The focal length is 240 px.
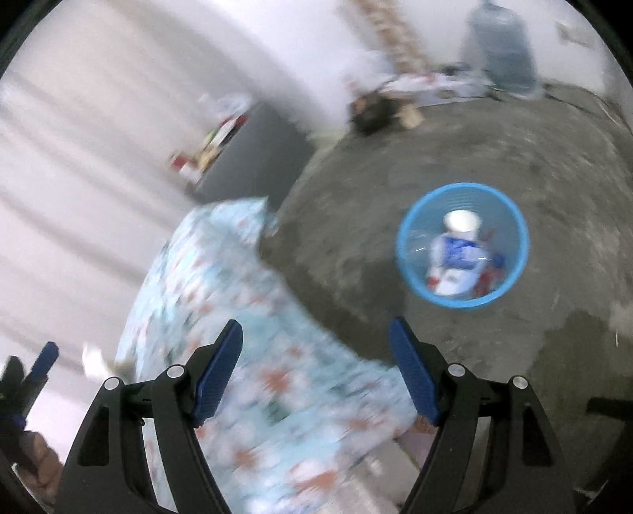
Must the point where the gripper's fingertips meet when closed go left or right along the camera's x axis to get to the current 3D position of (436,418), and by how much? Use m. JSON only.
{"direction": "right", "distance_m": 0.037}

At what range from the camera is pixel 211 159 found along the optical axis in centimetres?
94.1

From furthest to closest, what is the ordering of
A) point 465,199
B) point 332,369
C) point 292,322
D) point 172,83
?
point 172,83
point 465,199
point 292,322
point 332,369

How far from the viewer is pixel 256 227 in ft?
1.984

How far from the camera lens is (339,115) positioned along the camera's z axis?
41.78 inches

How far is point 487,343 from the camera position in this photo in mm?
421

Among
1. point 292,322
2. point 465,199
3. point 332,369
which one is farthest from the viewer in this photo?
point 465,199

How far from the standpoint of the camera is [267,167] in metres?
1.051

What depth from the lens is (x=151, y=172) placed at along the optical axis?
0.939m

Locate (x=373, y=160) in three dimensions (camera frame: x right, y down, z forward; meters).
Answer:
(0.241, -0.405, 0.898)

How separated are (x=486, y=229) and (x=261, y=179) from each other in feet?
3.039

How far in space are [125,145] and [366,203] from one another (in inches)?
46.60

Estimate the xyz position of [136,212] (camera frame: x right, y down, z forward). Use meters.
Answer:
(-0.861, -0.242, 0.943)

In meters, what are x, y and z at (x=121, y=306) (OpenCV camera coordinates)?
(-1.081, 0.252, 1.045)

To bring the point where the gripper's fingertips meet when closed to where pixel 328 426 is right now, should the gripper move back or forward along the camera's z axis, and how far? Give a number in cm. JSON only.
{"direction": "forward", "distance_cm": 4.3}

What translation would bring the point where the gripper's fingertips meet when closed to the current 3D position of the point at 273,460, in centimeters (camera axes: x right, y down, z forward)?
(-3.1, 11.3, 0.7)

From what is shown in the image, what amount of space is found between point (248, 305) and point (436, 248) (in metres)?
0.349

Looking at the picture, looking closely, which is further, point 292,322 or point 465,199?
point 465,199

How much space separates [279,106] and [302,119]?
153 mm

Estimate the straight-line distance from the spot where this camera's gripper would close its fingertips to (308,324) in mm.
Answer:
256

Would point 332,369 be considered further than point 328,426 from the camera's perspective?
Yes

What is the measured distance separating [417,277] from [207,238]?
0.391 meters

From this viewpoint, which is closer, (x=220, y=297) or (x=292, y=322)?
(x=220, y=297)

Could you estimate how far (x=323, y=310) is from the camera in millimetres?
757

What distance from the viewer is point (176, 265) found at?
1.294 feet

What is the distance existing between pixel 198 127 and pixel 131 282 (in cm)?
90.7

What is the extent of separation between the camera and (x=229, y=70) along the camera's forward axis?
0.991m
